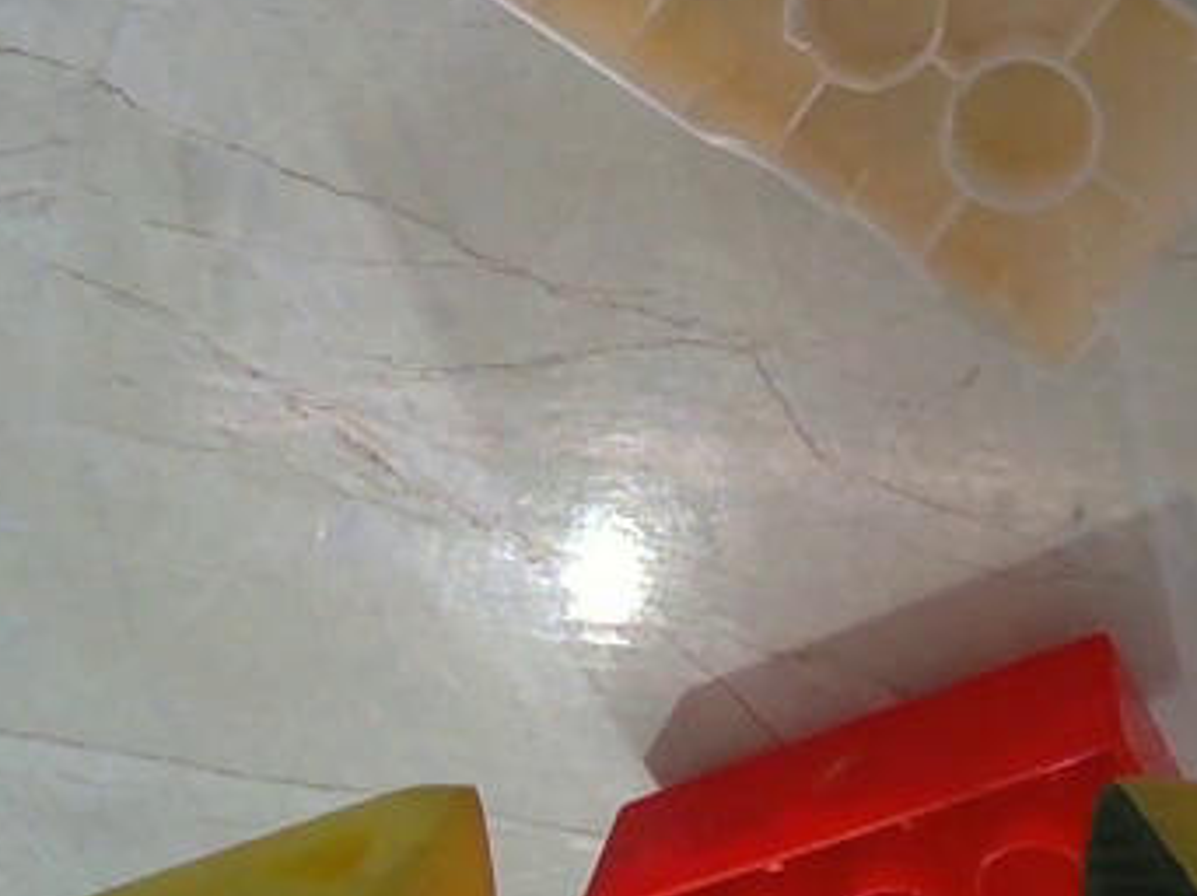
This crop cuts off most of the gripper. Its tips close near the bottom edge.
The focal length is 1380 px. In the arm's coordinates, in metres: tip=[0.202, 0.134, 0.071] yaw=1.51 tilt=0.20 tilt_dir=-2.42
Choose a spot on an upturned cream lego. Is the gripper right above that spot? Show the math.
Upturned cream lego: pixel (869, 148)
Spot straight below the gripper: (868, 481)
Gap right in the picture ≈ 0.001 m
Gap up in the picture ≈ 0.040 m
Picture right, in the arm's axes = (cos(yaw), sin(yaw)) = (cos(1.51), sin(1.51)) = (0.061, 0.998)
Picture up, in the arm's axes = (-sin(yaw), cos(yaw)) = (-0.998, 0.061)
Move = gap right × picture right + gap up × picture up = 0.001 × (0.061, 0.998) + 0.040 × (-0.998, 0.061) = (-0.040, 0.003) m
Goal = tip + move = (0.202, 0.134) + (-0.040, 0.003) = (0.162, 0.137) m
Length of the move = √((-0.040)² + 0.003²) = 0.040 m
Lined up (within 0.02 m)? 0.040 ≥ 0.02, so no
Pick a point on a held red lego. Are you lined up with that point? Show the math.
Held red lego: pixel (869, 880)
Spot straight below the gripper: (868, 481)
Gap right in the picture ≈ 0.002 m
Gap up in the picture ≈ -0.037 m
Picture right, in the arm's axes = (cos(yaw), sin(yaw)) = (cos(1.51), sin(1.51)) = (0.061, 0.998)
Picture up, in the arm's axes = (-sin(yaw), cos(yaw)) = (-0.998, 0.061)
Move = gap right × picture right + gap up × picture up = 0.002 × (0.061, 0.998) + (-0.037) × (-0.998, 0.061) = (0.037, 0.000) m
Goal = tip + move = (0.202, 0.134) + (0.037, 0.000) = (0.239, 0.134) m
Length of the move = √(0.037² + 0.000²) = 0.037 m
Lined up (within 0.02 m)? 0.037 ≥ 0.02, so no
